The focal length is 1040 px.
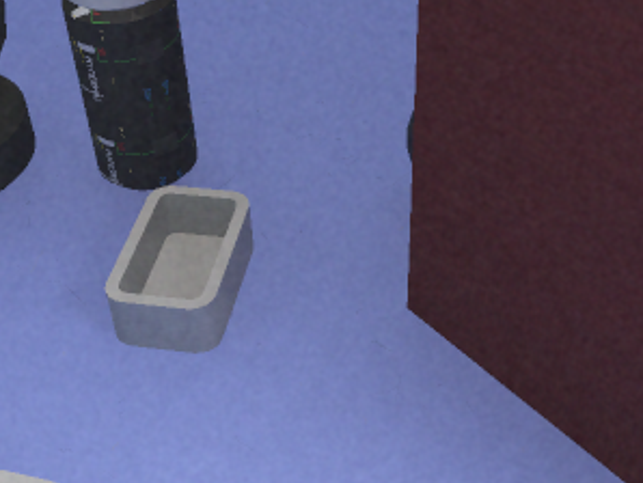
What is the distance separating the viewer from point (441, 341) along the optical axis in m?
0.525

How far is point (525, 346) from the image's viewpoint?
1.551 ft

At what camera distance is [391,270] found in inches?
22.29

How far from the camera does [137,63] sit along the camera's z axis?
0.566m

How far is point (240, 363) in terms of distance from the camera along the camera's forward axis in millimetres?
518

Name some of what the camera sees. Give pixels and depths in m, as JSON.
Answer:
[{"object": "tray", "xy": [182, 268], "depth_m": 0.568}, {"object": "jar", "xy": [130, 61], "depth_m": 0.564}]

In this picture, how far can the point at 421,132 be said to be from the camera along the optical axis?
467 mm

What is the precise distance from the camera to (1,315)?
0.549 metres

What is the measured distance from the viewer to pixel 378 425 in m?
0.485
